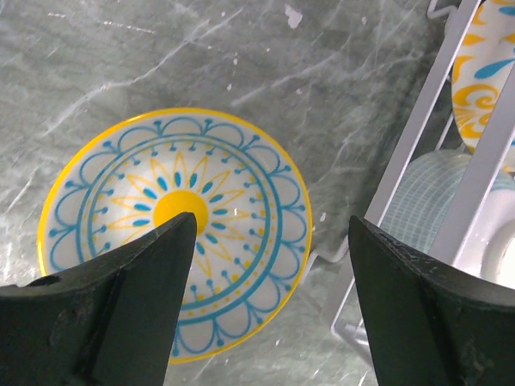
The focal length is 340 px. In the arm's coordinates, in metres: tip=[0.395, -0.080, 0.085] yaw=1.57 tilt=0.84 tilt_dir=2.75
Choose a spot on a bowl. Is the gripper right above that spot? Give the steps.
Bowl: at (495, 37)
Going straight down, the gripper lands at: (241, 203)
Error right in the picture ≈ 0.137 m
Error up in the picture ≈ 0.096 m
Picture right, in the arm's axes = (cos(yaw), sin(yaw)) = (cos(1.57), sin(1.57)) = (0.001, 1.000)
Picture up, in the arm's axes = (-sin(yaw), cos(yaw)) = (-1.000, 0.001)
Move = error right × picture right + error up × picture up = 0.137 × (0.001, 1.000) + 0.096 × (-1.000, 0.001) = (-0.096, 0.137) m
Goal = tip + move = (0.395, -0.080) + (-0.096, 0.137) = (0.299, 0.057) m
Distance to move = √((-0.096)² + 0.137²) = 0.167 m
Lined up (within 0.02 m)? 0.167 ≥ 0.02, so no
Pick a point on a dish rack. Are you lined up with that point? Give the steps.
Dish rack: at (448, 248)
Going straight down, the gripper lands at: (241, 203)
Error right in the picture ≈ 0.066 m
Error up in the picture ≈ -0.010 m
Picture right, in the arm's axes = (cos(yaw), sin(yaw)) = (cos(1.57), sin(1.57)) = (0.001, 1.000)
Picture up, in the arm's axes = (-sin(yaw), cos(yaw)) = (-1.000, 0.001)
Move = error right × picture right + error up × picture up = 0.066 × (0.001, 1.000) + (-0.010) × (-1.000, 0.001) = (0.010, 0.066) m
Goal = tip + move = (0.395, -0.080) + (0.010, 0.066) = (0.405, -0.014) m
Distance to move = √(0.010² + 0.066²) = 0.067 m
Lined up (within 0.02 m)? 0.067 ≥ 0.02, so no
